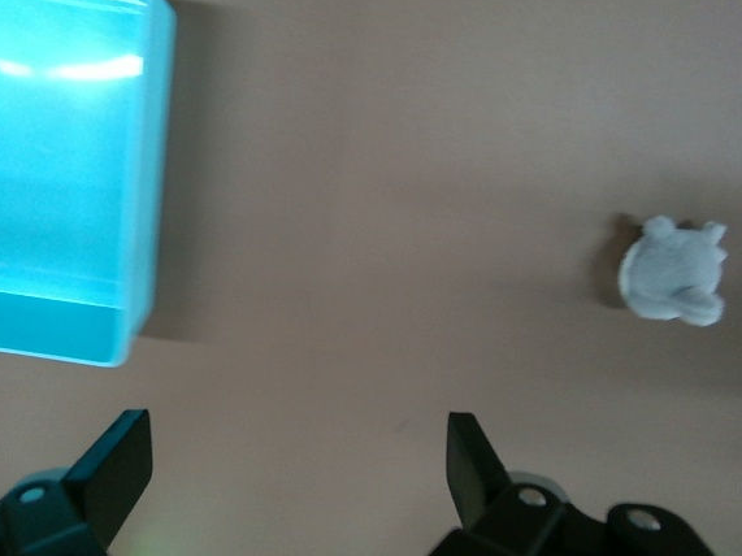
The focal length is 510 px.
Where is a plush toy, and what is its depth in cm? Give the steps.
Position in the image: (671, 269)
Edge pixels: (667, 319), (678, 228)
Size in the image = sqrt((678 - 667)^2 + (319 - 228)^2) = 92 px
True size ≈ 8.6 cm
Distance from the camera = focal length * true size / size in the image = 510 * 8.6 / 92 = 47.7 cm
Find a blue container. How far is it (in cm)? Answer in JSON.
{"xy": [42, 43], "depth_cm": 45.8}
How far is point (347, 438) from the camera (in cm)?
57.2
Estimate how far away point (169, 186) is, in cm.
49.3
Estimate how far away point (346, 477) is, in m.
0.585
